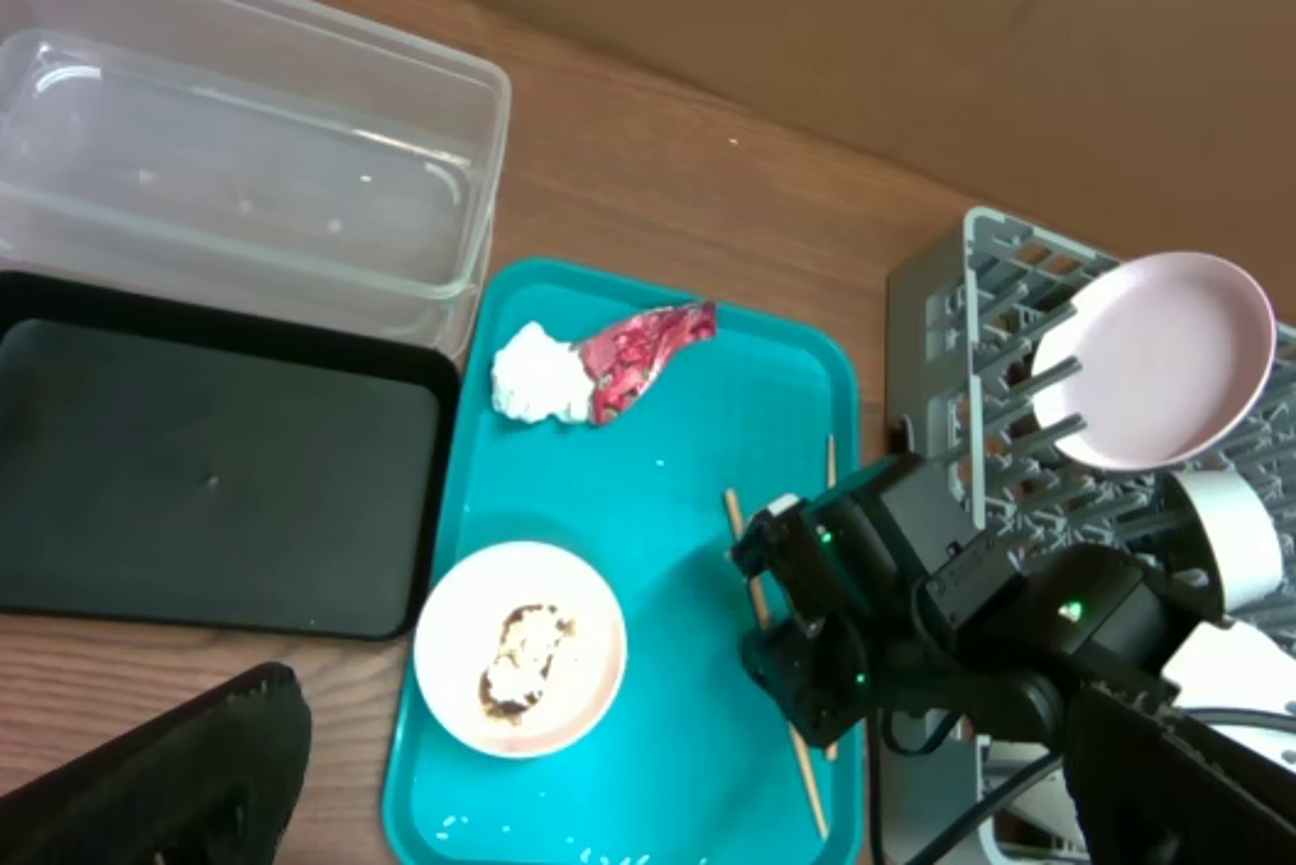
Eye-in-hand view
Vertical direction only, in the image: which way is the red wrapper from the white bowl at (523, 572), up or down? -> up
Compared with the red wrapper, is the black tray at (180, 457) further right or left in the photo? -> left
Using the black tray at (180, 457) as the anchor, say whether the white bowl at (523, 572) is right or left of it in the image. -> right
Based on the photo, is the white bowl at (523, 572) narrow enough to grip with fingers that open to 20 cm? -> yes
